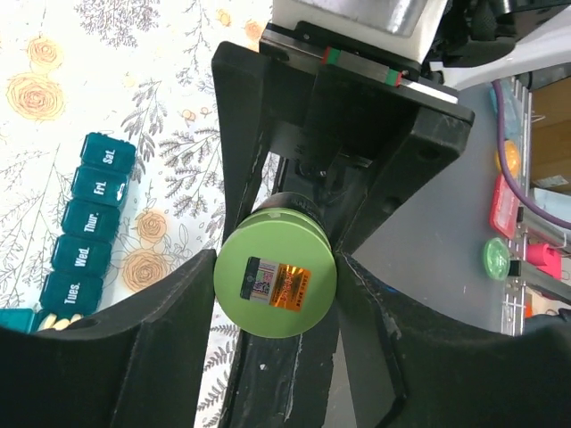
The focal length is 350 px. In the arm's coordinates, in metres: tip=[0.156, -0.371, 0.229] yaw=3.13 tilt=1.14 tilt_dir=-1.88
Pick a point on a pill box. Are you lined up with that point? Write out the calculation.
Pill box: at (78, 256)
Where the gripper would land if lowered vertically: (275, 259)
Gap right in the image ≈ -0.068 m
Gap up in the image ≈ 0.008 m
Image right, in the arm's axes = (cos(yaw), sin(yaw)) = (cos(3.13), sin(3.13)) = (-1.000, 0.012)
Image up, in the arm's axes = (-sin(yaw), cos(yaw)) = (-0.012, -1.000)
Move = gap right × image right + gap up × image up = -0.068 × (-1.000, 0.012) + 0.008 × (-0.012, -1.000) = (0.068, -0.009) m
Goal = tip + move = (0.156, -0.371) + (0.068, -0.009) = (0.224, -0.380) m
Length of the move = √(0.068² + (-0.009)²) = 0.069 m
Lined up (within 0.02 m)? 0.069 ≥ 0.02, so no
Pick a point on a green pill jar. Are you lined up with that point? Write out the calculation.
Green pill jar: at (274, 269)
Where the gripper would land if lowered vertically: (275, 259)
Gap right in the image ≈ -0.007 m
Gap up in the image ≈ -0.004 m
Image right, in the arm's axes = (cos(yaw), sin(yaw)) = (cos(3.13), sin(3.13)) = (-1.000, 0.012)
Image up, in the arm's axes = (-sin(yaw), cos(yaw)) = (-0.012, -1.000)
Move = gap right × image right + gap up × image up = -0.007 × (-1.000, 0.012) + (-0.004) × (-0.012, -1.000) = (0.007, 0.004) m
Goal = tip + move = (0.156, -0.371) + (0.007, 0.004) = (0.163, -0.367) m
Length of the move = √(0.007² + 0.004²) = 0.008 m
Lined up (within 0.02 m)? 0.008 < 0.02, so yes
